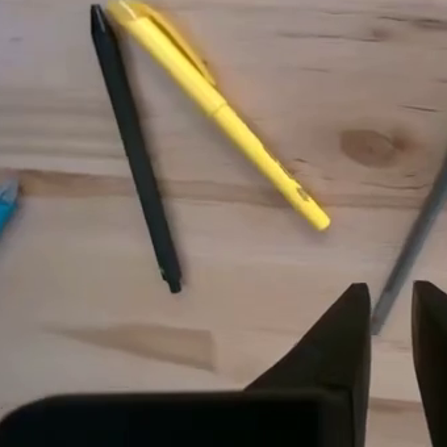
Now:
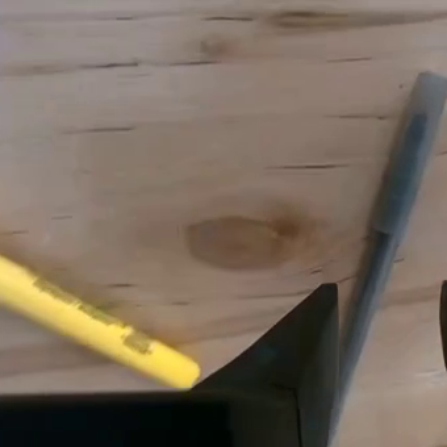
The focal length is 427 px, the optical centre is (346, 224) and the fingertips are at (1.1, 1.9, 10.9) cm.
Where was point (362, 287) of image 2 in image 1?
[435, 193]
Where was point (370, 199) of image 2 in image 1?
out of view
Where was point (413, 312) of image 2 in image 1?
out of view
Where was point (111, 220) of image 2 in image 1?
[305, 120]
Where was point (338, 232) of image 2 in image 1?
[428, 152]
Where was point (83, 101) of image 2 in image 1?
[307, 53]
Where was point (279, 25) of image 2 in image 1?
[420, 26]
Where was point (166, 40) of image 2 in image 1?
[355, 26]
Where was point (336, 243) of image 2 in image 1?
[425, 160]
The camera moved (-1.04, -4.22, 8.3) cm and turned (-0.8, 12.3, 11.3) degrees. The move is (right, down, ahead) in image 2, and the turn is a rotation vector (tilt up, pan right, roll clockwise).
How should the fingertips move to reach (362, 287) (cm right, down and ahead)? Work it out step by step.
Same point in image 1: (435, 193)
Lens distortion: small
Without the rotation = (435, 193) rotated by (0.8, -12.3, -11.3) degrees = (335, 180)
Parallax in y = 180 - 287 = -107 px
Pixels from centre = 180 - 224 = -44 px
Depth = (focal length * move down - pixels from centre * move ahead) / parallax = (427 * (-4.22) - (-44) * 8.3) / (-107) = (-1801.94 - (-365.2)) / (-107) = -1436.74 / (-107) = 13.4 cm
Right of the camera = (x - centre x) * depth / focal length = (362 - 346) * 13.4 / 427 = 0.5 cm
Down from the camera = (y - centre y) * depth / focal length = (287 - 224) * 13.4 / 427 = 2.0 cm
From the fingertips = (right, down, depth) - fingertips = (0.5, 2.0, 13.4) - (1.1, 1.9, 10.9) = (-0.6, 0.1, 2.5) cm
Between the fingers? no
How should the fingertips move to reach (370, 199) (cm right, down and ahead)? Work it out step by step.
Same point in image 1: out of view, so can't triangulate
Depth: about 12.1 cm
Right of the camera = (x - centre x) * depth / focal length = (370 - 346) * 12.1 / 427 = 0.7 cm
Down from the camera = (y - centre y) * depth / focal length = (199 - 224) * 12.1 / 427 = -0.7 cm
From the fingertips = (right, down, depth) - fingertips = (0.7, -0.7, 12.1) - (1.1, 1.9, 10.9) = (-0.4, -2.6, 1.2) cm
Between the fingers? no
